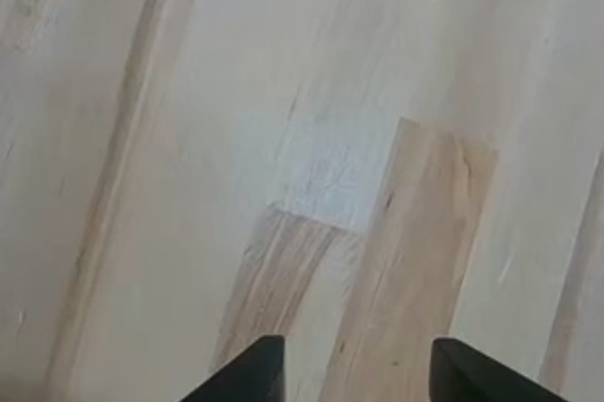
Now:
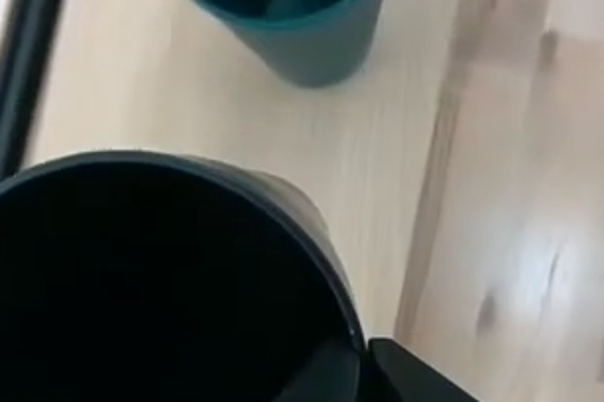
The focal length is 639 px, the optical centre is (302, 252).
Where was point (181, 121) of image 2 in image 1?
out of view
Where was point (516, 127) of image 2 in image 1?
out of view
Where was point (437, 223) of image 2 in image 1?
out of view
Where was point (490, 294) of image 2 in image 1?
out of view
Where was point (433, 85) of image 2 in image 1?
out of view
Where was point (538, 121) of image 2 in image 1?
out of view
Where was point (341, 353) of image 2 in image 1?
on the gripper
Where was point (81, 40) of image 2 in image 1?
out of view
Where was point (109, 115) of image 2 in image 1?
out of view
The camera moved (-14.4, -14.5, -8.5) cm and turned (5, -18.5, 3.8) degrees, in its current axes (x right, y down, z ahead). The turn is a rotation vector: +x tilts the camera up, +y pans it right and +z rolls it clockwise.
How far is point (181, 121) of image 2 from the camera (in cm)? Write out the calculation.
In image 1: out of view, so can't triangulate
Estimated depth ≈ 33.3 cm
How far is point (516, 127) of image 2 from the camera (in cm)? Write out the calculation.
In image 1: out of view, so can't triangulate
Estimated depth ≈ 35.2 cm
